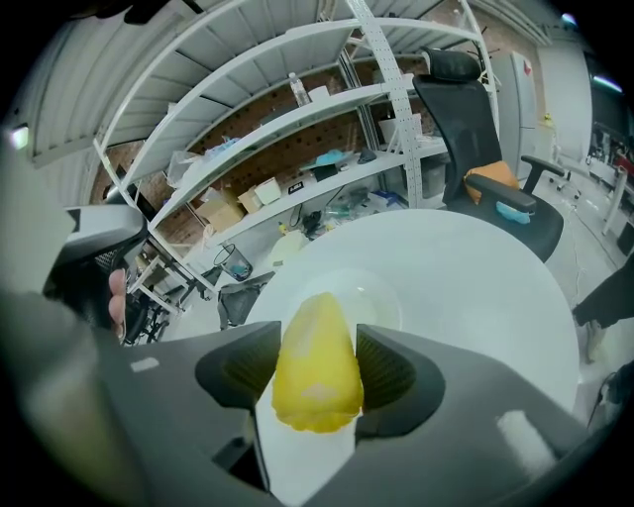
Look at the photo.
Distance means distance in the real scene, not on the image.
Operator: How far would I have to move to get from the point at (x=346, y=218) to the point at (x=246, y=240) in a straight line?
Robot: 115.0 cm
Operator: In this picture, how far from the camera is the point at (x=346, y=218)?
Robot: 112.7 cm
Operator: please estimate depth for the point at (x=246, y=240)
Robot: 160.2 cm
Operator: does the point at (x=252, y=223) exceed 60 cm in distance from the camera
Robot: Yes
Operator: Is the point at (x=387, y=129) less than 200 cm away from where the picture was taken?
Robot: Yes
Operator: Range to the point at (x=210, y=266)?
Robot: 184.4 cm
